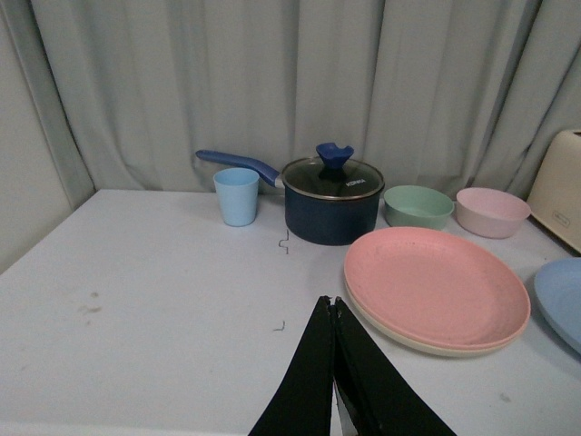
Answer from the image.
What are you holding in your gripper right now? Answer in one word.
Nothing
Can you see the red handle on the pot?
The pot's handle is blue, not red.
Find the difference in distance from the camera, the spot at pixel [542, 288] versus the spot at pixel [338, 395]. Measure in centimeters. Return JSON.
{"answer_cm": 39.2}
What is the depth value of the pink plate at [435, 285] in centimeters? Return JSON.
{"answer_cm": 49.1}
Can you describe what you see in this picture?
I see a white table in front of a grey curtain, with several pieces of kitchenware on it, including a cup, a lidded pot, bowls and plates.
